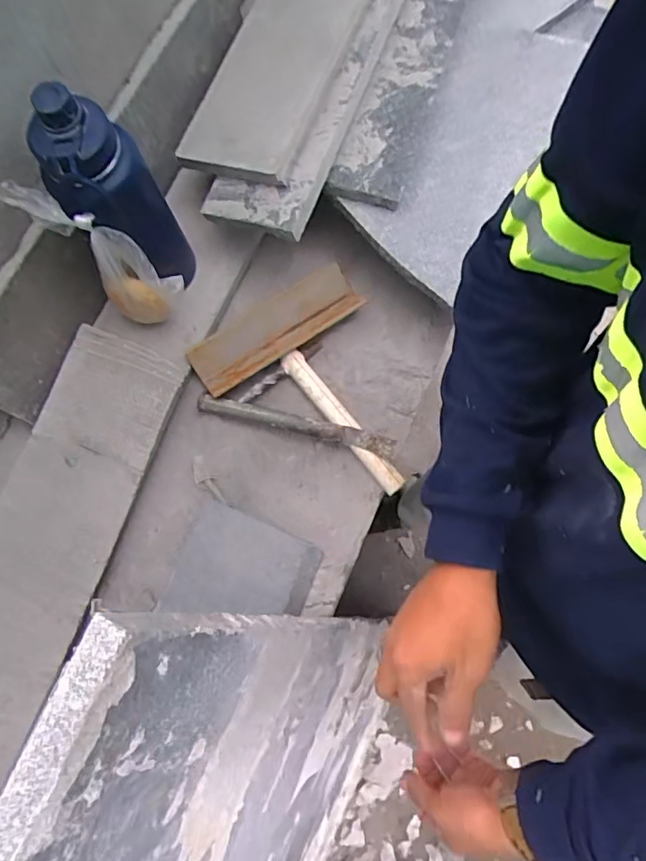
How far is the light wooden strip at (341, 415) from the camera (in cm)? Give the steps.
Edges: (286, 354), (399, 491)
Real size ≈ 20.9 cm
Size in the image = sqrt((399 - 286)^2 + (491 - 354)^2) = 178 px
Focal length ≈ 530 px
Distance = focal length * real size / size in the image = 530 * 20.9 / 178 = 62.2 cm
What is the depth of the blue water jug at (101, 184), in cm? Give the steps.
Edges: (32, 90), (185, 288)
Real size ≈ 24.2 cm
Size in the image = sqrt((185 - 32)^2 + (288 - 90)^2) = 250 px
Distance = focal length * real size / size in the image = 530 * 24.2 / 250 = 51.3 cm
